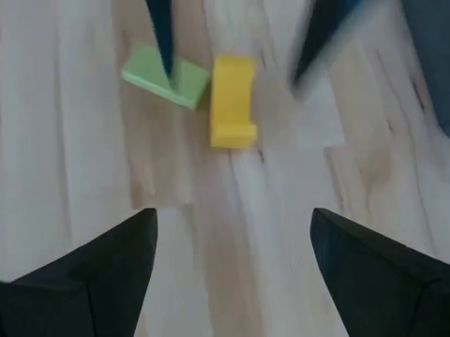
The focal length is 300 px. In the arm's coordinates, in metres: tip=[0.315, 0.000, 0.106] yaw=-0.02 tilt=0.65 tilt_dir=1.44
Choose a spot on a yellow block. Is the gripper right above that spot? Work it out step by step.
Yellow block: pixel (233, 130)
Spot straight below the gripper: (209, 241)
Gap right in the image: about 0.014 m
Gap up in the image: about 0.072 m
Image right, in the arm's axes = (cos(yaw), sin(yaw)) = (cos(-0.02), sin(-0.02)) = (1.000, -0.020)
Image up, in the arm's axes = (-sin(yaw), cos(yaw)) = (0.020, 1.000)
Move = gap right * image right + gap up * image up = 0.014 * (1.000, -0.020) + 0.072 * (0.020, 1.000) = (0.015, 0.072) m
New position = tip + move = (0.315, 0.000) + (0.015, 0.072) = (0.330, 0.072) m
Length of the move = sqrt(0.015^2 + 0.072^2) = 0.074 m
Lined up (within 0.02 m)? 0.074 >= 0.02, so no
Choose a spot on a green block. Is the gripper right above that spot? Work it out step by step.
Green block: pixel (143, 73)
Spot straight below the gripper: (209, 241)
Gap right in the image: about -0.051 m
Gap up in the image: about 0.121 m
Image right, in the arm's axes = (cos(yaw), sin(yaw)) = (cos(-0.02), sin(-0.02)) = (1.000, -0.020)
Image up, in the arm's axes = (-sin(yaw), cos(yaw)) = (0.020, 1.000)
Move = gap right * image right + gap up * image up = -0.051 * (1.000, -0.020) + 0.121 * (0.020, 1.000) = (-0.049, 0.122) m
New position = tip + move = (0.315, 0.000) + (-0.049, 0.122) = (0.266, 0.122) m
Length of the move = sqrt((-0.049)^2 + 0.122^2) = 0.131 m
Lined up (within 0.02 m)? 0.131 >= 0.02, so no
